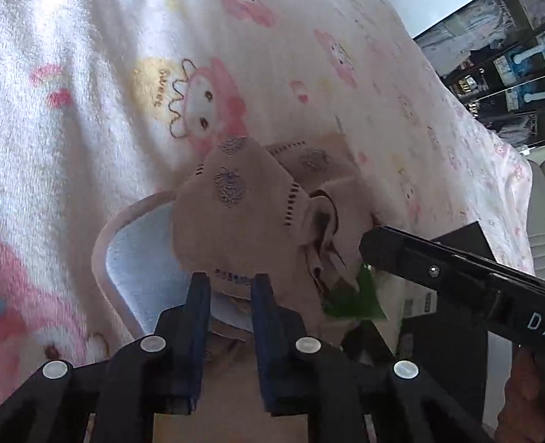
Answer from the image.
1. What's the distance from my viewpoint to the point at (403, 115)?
approx. 49.7 centimeters
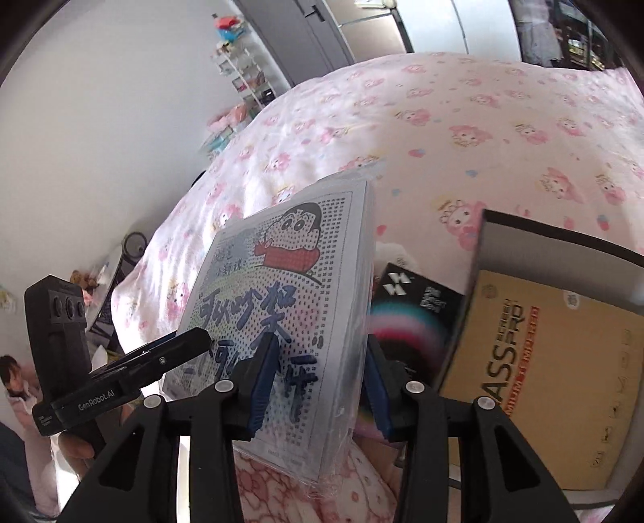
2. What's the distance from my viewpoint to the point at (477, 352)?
approx. 20.7 centimeters
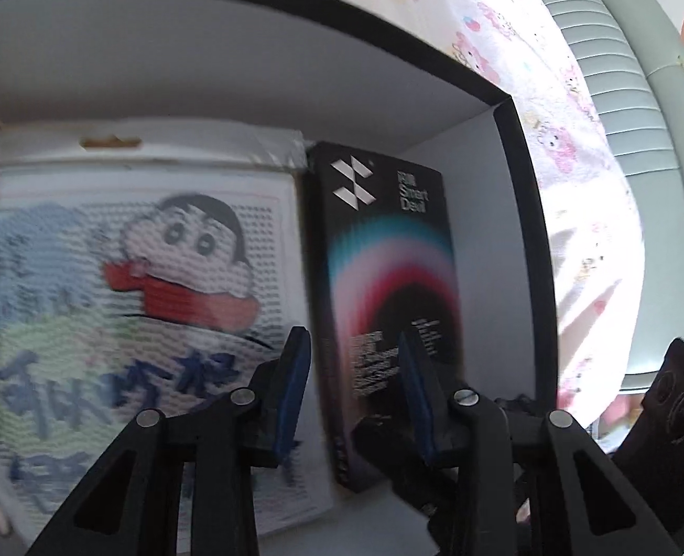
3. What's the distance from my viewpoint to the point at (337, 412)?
approx. 14.1 centimeters
